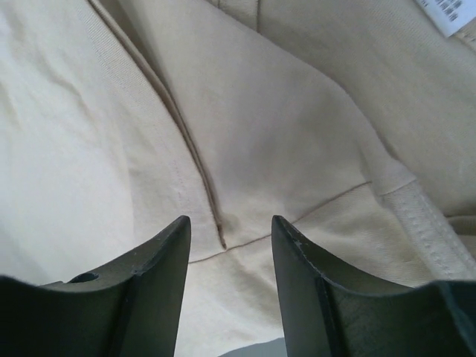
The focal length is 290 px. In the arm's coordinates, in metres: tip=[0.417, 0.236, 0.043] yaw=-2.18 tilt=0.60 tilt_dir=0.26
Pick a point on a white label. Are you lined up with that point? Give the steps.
White label: at (446, 15)
Where the gripper would land if lowered straight down: (247, 201)
Offset right in the image ≈ 0.067 m
Offset up in the image ≈ 0.092 m
Image right, in the arm's axes = (cos(yaw), sin(yaw)) = (cos(-2.18), sin(-2.18)) = (-0.572, -0.820)
Image up, in the arm's axes = (-sin(yaw), cos(yaw)) = (0.820, -0.572)
Move = offset right * image right + offset up * image up = 0.067 * (-0.572, -0.820) + 0.092 * (0.820, -0.572) = (0.037, -0.108) m
New position = tip + move = (0.417, 0.236) + (0.037, -0.108) = (0.454, 0.128) m
Length of the move = sqrt(0.037^2 + (-0.108)^2) = 0.114 m
Lined up (within 0.02 m)? 0.114 >= 0.02, so no
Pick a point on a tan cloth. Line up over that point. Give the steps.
Tan cloth: at (282, 111)
Where the gripper would land if lowered straight down: (247, 201)
Offset right in the image ≈ 0.016 m
Offset up in the image ≈ 0.054 m
Image right, in the arm's axes = (cos(yaw), sin(yaw)) = (cos(-2.18), sin(-2.18)) = (-0.572, -0.820)
Image up, in the arm's axes = (-sin(yaw), cos(yaw)) = (0.820, -0.572)
Move = offset right * image right + offset up * image up = 0.016 * (-0.572, -0.820) + 0.054 * (0.820, -0.572) = (0.035, -0.044) m
New position = tip + move = (0.417, 0.236) + (0.035, -0.044) = (0.452, 0.192) m
Length of the move = sqrt(0.035^2 + (-0.044)^2) = 0.056 m
Lined up before the move (within 0.02 m)? 0.056 >= 0.02, so no
